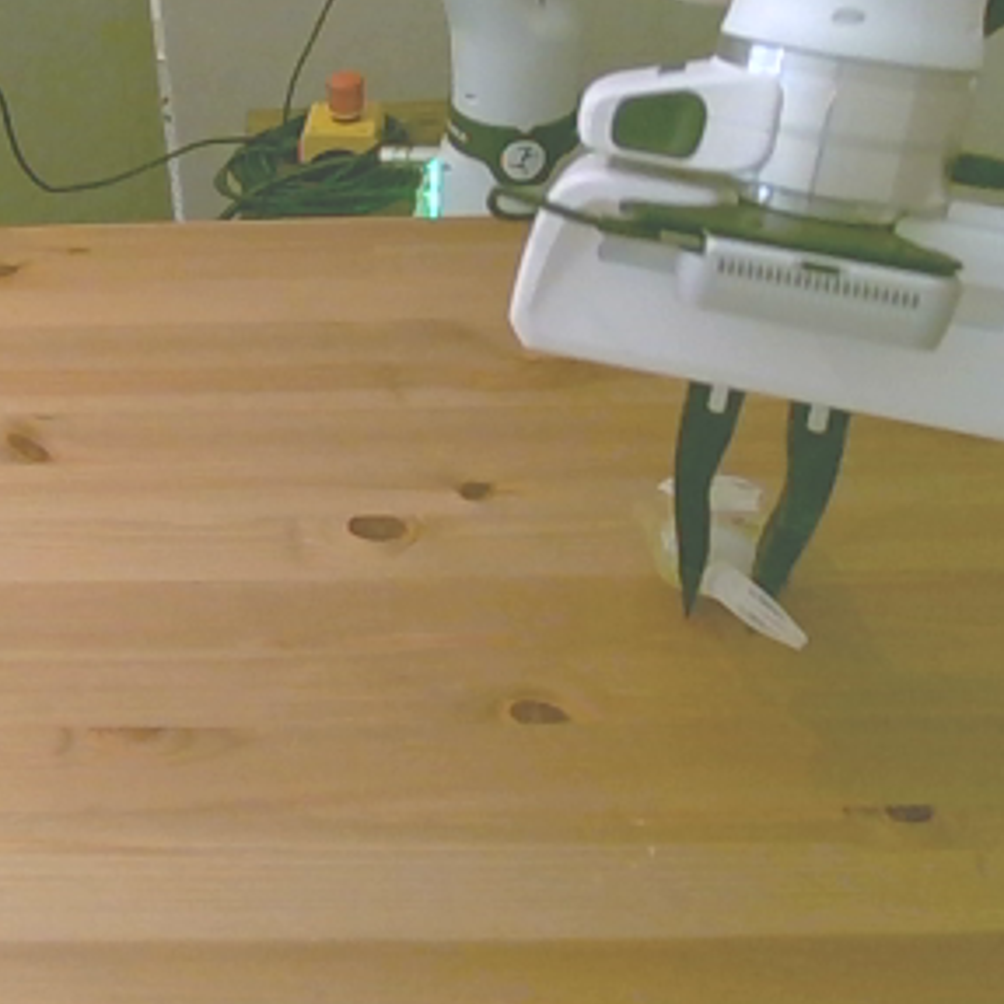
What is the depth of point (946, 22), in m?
0.436
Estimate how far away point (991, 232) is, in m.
0.462
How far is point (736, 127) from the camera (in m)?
0.458
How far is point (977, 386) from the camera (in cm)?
47.4
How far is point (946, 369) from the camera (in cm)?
47.6
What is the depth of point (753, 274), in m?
0.488
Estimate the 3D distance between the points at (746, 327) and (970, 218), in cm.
8.1
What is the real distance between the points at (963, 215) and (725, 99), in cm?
9.1
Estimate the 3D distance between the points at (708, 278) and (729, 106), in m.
0.066
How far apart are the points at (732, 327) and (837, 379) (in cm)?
4.0
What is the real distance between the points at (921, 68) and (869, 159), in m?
0.032
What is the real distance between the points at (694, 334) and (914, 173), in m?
0.093
